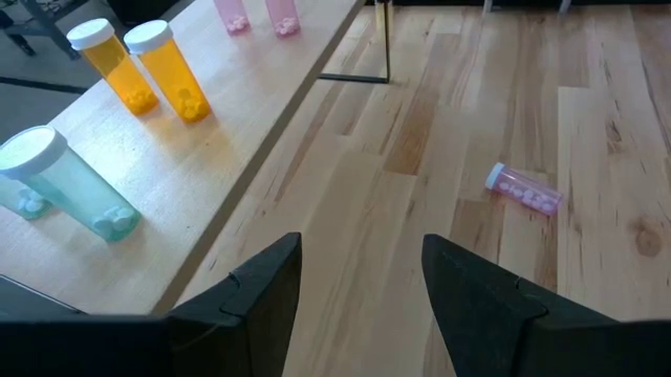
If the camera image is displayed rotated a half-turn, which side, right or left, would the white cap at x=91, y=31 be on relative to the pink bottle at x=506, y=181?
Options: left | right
right

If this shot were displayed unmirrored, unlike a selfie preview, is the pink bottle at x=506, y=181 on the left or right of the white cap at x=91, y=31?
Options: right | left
right

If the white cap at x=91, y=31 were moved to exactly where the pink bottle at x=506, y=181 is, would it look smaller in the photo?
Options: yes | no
yes

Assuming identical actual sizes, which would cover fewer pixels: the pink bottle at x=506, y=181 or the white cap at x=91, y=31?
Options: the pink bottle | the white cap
the pink bottle

